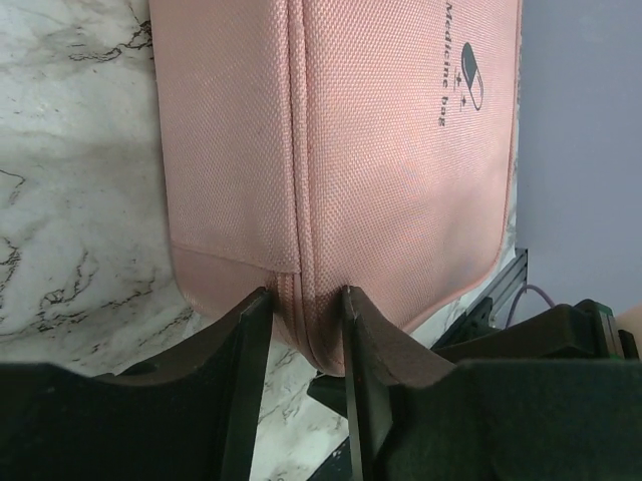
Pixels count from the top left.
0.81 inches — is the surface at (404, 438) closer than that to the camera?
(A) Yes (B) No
B
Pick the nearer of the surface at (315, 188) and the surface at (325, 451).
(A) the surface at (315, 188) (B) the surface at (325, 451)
A
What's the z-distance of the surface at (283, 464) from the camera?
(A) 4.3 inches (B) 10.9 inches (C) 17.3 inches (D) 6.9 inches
B
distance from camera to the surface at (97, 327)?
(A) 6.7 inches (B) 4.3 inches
A
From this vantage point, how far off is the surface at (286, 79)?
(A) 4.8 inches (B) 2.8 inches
A
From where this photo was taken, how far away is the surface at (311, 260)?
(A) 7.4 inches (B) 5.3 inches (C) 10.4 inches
B
